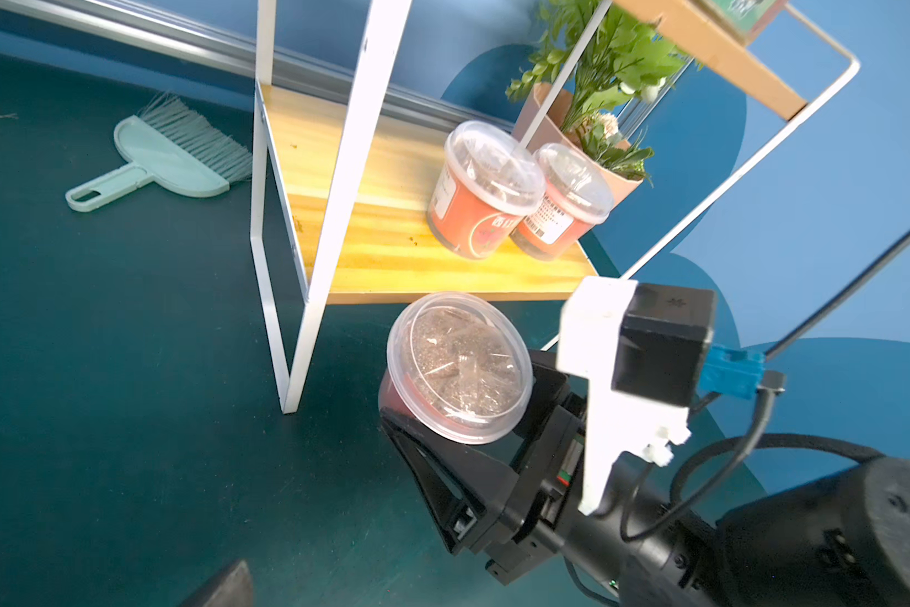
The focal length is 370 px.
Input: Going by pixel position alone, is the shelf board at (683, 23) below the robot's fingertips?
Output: No.
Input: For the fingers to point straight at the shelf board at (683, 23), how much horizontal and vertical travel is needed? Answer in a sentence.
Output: It needs 10.7 cm to the right and 13.3 cm up.
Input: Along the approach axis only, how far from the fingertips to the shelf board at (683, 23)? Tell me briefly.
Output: 13.9 cm.
